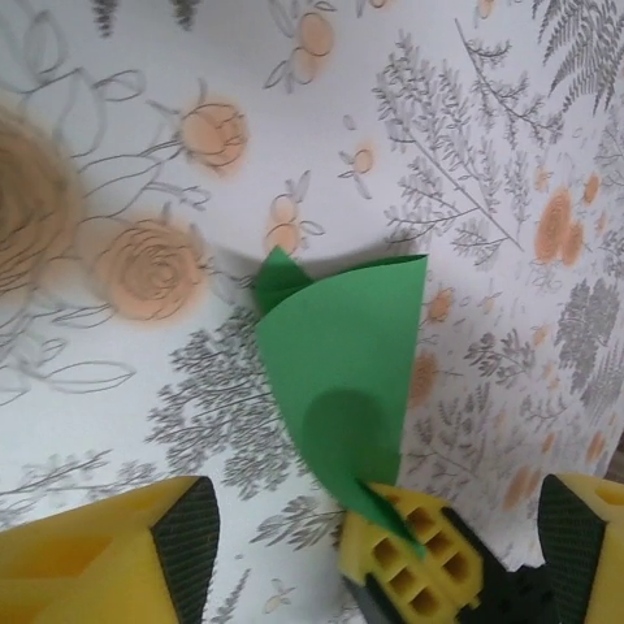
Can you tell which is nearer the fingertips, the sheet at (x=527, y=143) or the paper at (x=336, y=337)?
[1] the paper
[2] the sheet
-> [1] the paper
